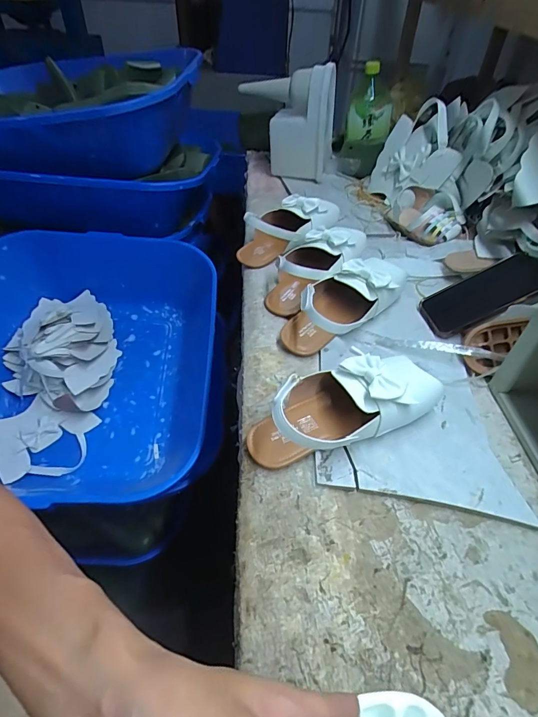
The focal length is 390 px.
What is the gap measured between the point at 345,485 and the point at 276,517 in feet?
0.240

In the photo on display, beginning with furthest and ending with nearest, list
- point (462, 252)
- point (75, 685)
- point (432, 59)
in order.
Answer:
point (432, 59) → point (462, 252) → point (75, 685)

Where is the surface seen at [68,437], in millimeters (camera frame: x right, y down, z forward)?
(-400, 157, 785)

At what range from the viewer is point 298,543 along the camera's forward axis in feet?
1.132

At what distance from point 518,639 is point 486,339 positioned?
1.011ft

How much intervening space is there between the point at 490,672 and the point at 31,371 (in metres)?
0.872

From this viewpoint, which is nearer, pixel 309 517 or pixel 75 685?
pixel 75 685

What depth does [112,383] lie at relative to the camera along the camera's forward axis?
0.863m

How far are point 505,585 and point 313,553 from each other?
0.531ft

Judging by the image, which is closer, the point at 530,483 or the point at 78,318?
the point at 530,483

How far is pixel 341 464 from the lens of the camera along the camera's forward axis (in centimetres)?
39.2

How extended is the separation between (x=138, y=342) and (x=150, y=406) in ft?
0.574

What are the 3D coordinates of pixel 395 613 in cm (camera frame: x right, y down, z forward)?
(10.1, 20.3, 31.3)

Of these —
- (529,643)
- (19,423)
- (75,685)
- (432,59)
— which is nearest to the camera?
(75,685)

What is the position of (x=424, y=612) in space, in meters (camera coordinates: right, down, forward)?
(0.125, 0.204, 0.315)

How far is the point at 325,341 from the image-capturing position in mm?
505

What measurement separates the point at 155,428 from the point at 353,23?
3.823ft

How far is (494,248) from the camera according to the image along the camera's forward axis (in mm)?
606

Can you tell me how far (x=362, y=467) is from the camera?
0.390 m

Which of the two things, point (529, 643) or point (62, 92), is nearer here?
point (529, 643)

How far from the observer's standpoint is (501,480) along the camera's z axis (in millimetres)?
388

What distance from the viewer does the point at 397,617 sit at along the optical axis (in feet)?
1.020

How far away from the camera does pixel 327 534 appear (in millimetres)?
352
